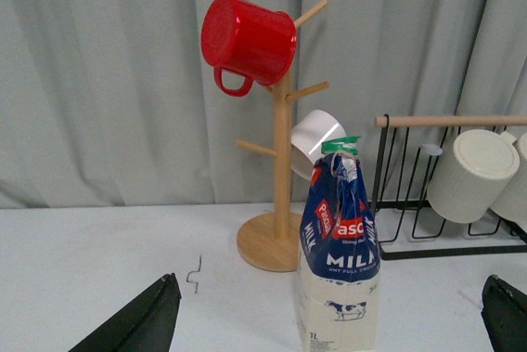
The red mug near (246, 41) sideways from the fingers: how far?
4.8 cm to the left or so.

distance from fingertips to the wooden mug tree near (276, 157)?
35.4 cm in a straight line.

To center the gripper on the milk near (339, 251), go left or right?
Right, judging by the image.

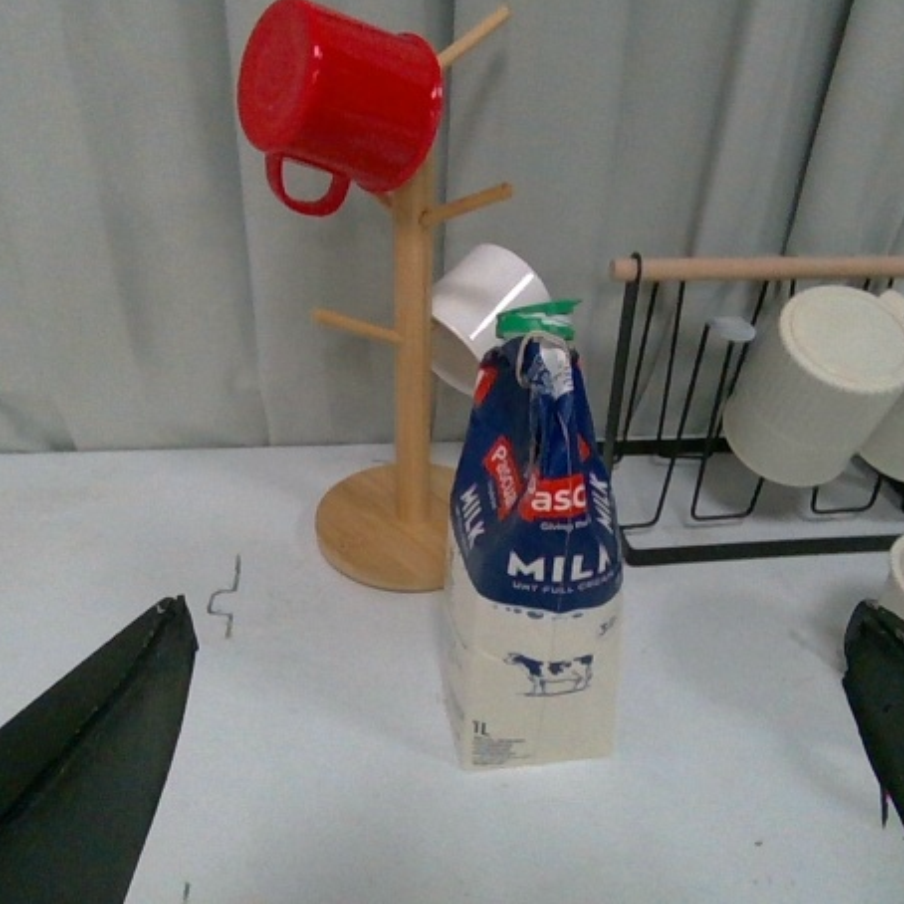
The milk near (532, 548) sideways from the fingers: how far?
2.9 cm to the right or so.

